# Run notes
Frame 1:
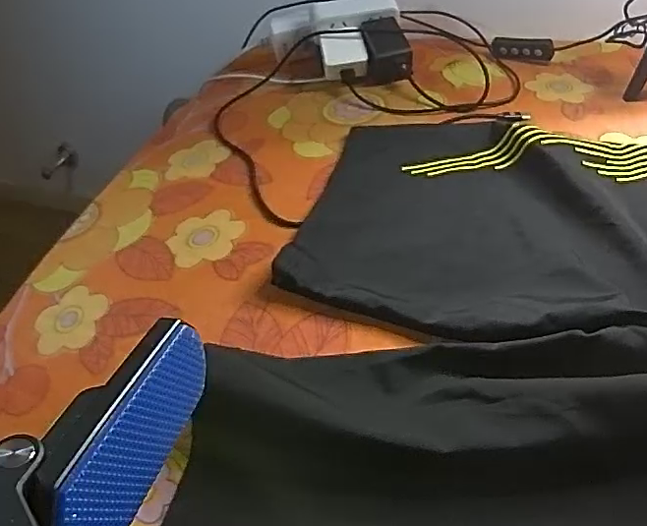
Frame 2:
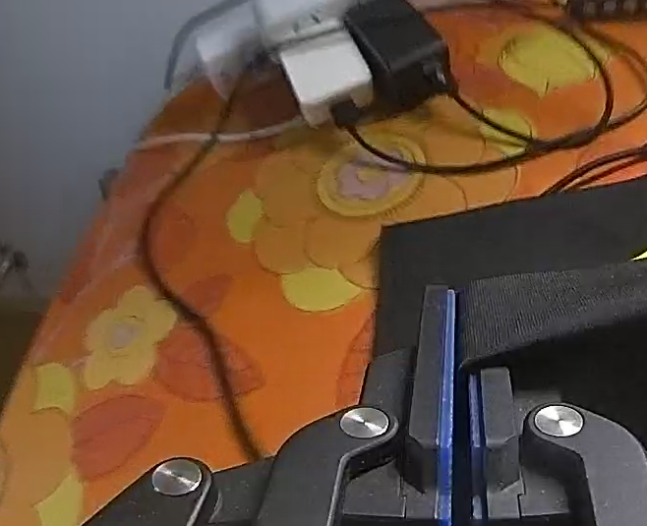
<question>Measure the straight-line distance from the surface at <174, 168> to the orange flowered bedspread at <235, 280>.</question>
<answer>Around 13.0 centimetres.</answer>
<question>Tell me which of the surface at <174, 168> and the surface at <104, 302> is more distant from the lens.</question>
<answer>The surface at <174, 168>.</answer>
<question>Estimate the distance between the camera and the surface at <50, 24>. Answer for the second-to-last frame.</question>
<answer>Around 86.3 centimetres.</answer>
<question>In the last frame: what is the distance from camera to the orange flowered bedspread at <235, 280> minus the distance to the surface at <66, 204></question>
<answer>Around -38.8 centimetres.</answer>
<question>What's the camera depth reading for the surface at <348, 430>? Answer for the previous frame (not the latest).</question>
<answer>Around 28.3 centimetres.</answer>
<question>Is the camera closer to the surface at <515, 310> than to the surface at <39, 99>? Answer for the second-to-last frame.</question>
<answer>Yes.</answer>
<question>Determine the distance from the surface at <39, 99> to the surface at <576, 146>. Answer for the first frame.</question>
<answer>Around 92.8 centimetres.</answer>
